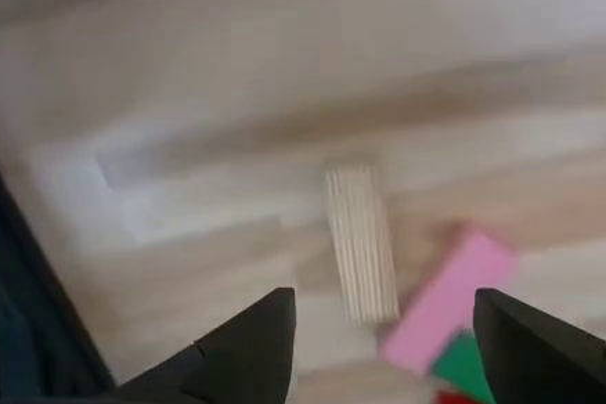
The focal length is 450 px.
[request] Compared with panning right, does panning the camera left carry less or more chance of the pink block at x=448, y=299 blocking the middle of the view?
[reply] less
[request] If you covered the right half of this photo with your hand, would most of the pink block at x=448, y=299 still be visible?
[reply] no
